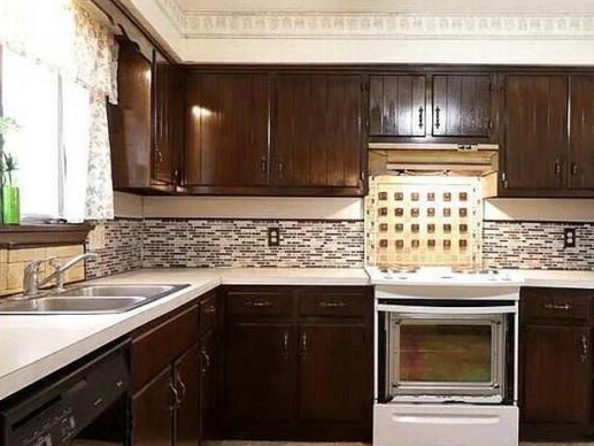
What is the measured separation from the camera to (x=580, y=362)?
282 centimetres

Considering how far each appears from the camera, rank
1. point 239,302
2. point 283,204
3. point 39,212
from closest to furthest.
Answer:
point 39,212 < point 239,302 < point 283,204

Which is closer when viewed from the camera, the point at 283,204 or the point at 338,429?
the point at 338,429

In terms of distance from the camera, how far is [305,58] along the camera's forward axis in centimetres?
324

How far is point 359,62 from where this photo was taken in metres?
3.21

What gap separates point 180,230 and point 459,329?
1.83 m

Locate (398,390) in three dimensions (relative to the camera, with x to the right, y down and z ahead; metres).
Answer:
(0.54, 0.88, 2.83)

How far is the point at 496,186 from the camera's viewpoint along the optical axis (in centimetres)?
318

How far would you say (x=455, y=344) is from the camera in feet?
9.29

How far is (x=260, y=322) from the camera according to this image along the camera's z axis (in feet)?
9.62

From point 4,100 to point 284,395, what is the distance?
6.19ft

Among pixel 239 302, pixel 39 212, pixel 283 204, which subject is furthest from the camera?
pixel 283 204

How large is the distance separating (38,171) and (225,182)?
3.56 ft

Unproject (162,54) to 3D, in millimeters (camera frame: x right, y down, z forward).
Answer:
(-729, -923, 3093)

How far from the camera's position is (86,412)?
1340 mm

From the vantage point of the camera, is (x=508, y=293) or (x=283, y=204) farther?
(x=283, y=204)

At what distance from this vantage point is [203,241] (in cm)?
357

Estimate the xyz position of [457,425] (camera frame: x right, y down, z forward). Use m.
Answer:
(0.84, 1.05, 2.76)

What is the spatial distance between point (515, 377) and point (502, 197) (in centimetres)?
108

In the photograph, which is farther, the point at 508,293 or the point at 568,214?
the point at 568,214

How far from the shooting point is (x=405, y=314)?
282cm

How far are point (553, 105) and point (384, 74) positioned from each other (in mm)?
1020

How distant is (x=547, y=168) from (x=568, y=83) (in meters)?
0.52
